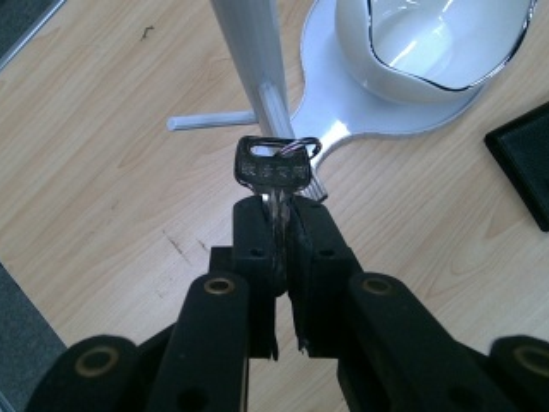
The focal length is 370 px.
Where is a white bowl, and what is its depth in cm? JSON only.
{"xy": [426, 47], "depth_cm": 32.2}
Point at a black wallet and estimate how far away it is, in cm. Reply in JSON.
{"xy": [544, 146], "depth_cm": 29.9}
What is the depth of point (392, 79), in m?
0.262
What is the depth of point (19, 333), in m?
1.058
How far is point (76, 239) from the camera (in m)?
0.375
